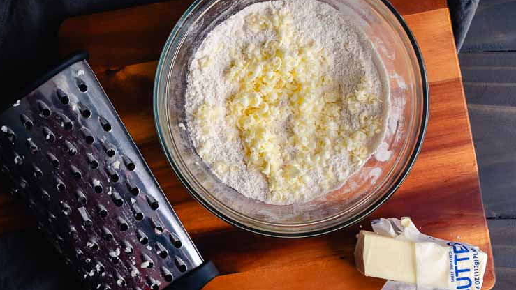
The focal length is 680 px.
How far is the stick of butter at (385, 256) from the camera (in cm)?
52.7
